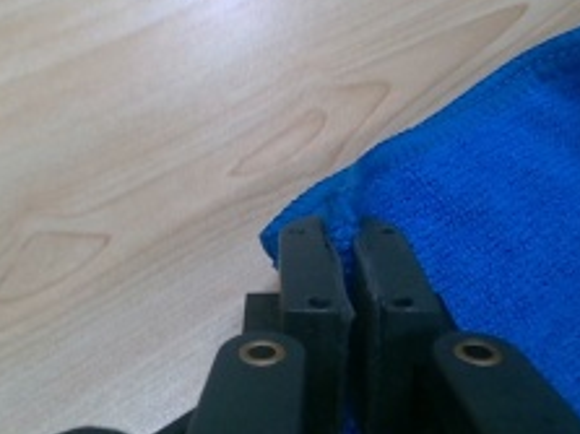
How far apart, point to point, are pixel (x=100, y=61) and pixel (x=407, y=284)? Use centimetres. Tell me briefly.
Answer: It comes to 14 centimeters.
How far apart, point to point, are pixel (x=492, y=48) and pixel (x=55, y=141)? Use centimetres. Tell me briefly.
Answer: It comes to 15 centimeters.
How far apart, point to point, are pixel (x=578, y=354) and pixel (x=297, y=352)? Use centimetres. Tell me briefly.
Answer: It comes to 8 centimeters.
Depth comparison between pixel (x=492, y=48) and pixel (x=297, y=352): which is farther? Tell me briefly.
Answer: Farther: pixel (x=492, y=48)
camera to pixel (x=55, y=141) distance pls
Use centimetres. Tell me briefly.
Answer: Around 16 centimeters.
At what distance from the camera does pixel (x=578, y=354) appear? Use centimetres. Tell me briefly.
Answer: Close to 12 centimeters.
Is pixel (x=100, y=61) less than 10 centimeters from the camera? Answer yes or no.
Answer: No.
